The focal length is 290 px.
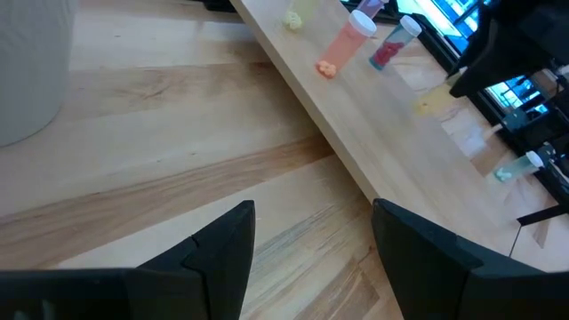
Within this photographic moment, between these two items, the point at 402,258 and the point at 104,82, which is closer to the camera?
the point at 402,258

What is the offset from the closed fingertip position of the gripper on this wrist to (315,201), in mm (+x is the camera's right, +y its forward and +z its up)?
(15, 153, -16)

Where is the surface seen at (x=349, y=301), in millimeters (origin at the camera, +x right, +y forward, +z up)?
(49, 226, -110)

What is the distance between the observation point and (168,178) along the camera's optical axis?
20.5 centimetres

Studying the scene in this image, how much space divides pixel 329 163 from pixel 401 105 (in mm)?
123

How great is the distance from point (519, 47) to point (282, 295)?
0.269m

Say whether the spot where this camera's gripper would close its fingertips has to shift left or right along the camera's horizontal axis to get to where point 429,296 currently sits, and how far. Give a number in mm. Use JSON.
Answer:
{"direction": "right", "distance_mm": 25}

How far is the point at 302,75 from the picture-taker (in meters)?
0.272

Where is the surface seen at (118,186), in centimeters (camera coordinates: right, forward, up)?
(-11.0, 18.6, -1.5)

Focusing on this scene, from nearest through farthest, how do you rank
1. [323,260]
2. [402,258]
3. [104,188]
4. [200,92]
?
[402,258] < [104,188] < [323,260] < [200,92]

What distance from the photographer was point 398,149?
289 millimetres

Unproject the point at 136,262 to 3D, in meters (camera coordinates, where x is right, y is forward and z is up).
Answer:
(-0.090, 0.170, -0.060)

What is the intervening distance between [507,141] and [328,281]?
58.9cm

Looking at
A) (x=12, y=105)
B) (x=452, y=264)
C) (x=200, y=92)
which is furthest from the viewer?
(x=200, y=92)

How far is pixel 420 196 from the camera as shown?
0.265 m

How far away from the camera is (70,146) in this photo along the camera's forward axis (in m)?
0.184

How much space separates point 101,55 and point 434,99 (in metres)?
0.323

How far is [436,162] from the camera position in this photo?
0.314 m

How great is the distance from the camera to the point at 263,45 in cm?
27.9

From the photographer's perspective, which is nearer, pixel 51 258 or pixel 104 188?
pixel 51 258

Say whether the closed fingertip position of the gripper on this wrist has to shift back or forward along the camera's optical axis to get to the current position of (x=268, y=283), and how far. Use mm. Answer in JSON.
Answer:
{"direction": "forward", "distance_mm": 93}

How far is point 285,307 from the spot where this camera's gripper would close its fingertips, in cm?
12.2

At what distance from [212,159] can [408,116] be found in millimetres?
232

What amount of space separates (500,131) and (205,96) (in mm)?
626

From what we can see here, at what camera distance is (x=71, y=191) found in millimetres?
172

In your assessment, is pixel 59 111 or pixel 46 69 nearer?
pixel 46 69

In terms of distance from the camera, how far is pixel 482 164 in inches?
19.03
